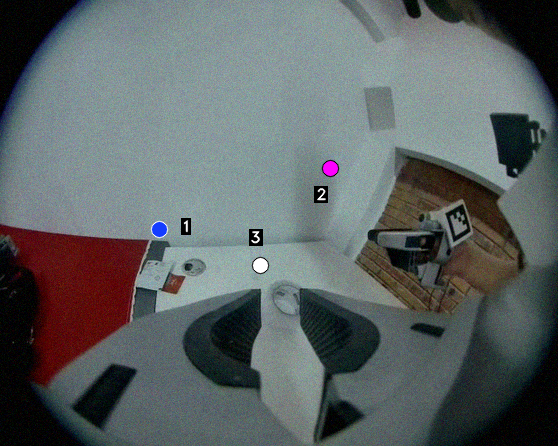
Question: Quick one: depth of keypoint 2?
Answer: 0.587 metres

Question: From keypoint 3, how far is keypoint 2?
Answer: 0.539 metres

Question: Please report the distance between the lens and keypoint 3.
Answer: 0.464 metres

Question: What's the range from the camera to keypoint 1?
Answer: 0.372 metres

